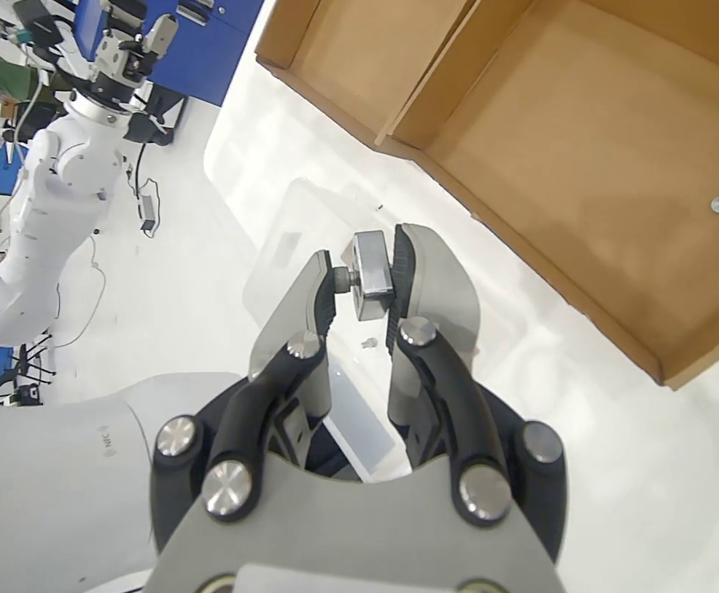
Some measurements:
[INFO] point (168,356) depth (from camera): 235.1 cm
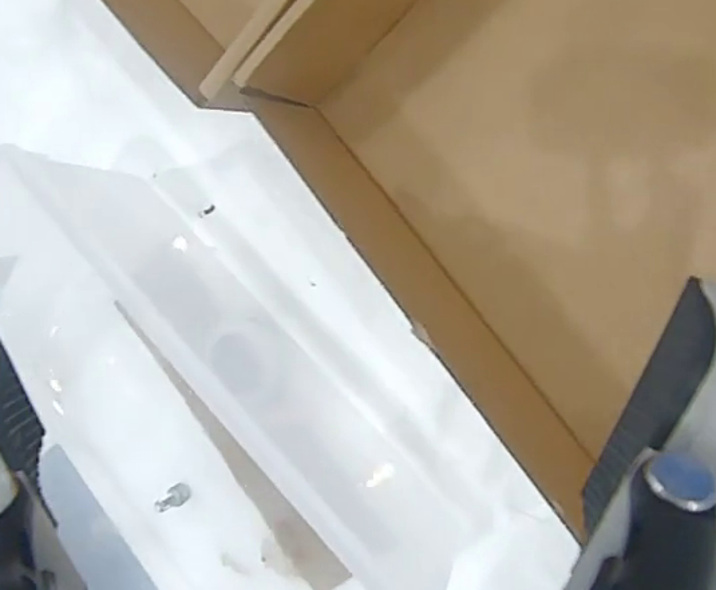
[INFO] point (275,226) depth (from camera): 34.9 cm
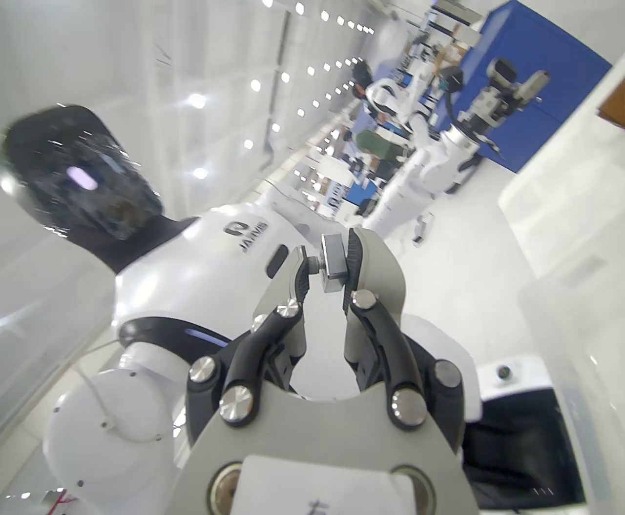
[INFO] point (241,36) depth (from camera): 371.7 cm
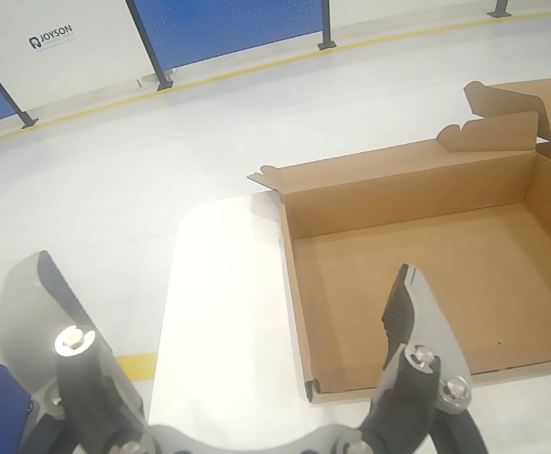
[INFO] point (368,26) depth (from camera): 289.5 cm
